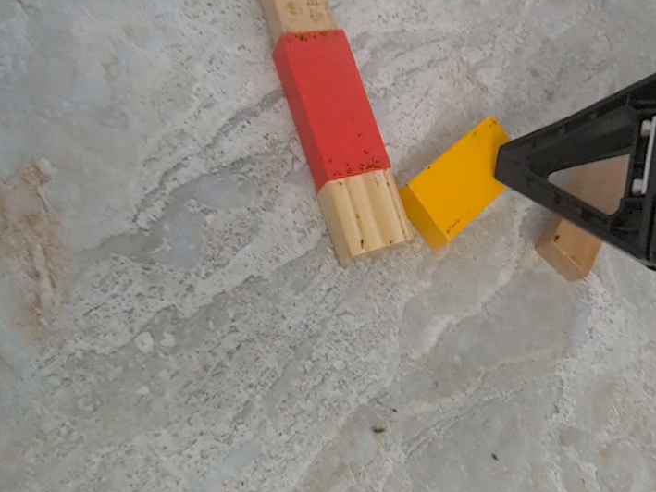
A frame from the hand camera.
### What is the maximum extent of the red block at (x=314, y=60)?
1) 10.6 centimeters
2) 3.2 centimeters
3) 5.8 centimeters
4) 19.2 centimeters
3

